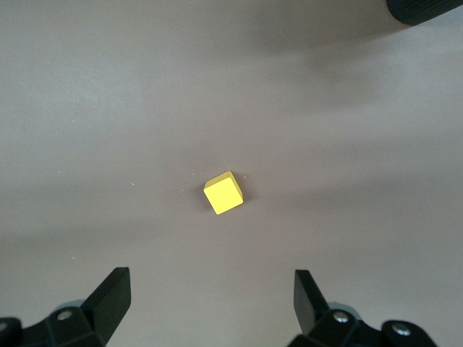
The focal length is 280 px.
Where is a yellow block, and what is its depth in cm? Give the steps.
Location: (222, 191)
Opposite edges: (209, 200), (237, 185)
Apparent size = √((237 − 209)² + (200 − 185)²) = 32 px
True size ≈ 5.2 cm
Depth = focal length × true size ÷ apparent size = 280 × 5.2 ÷ 32 = 45.5 cm
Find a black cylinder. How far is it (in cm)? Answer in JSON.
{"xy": [412, 12], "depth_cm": 40.0}
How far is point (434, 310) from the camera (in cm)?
56.4
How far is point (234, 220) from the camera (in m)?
0.517
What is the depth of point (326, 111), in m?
0.471
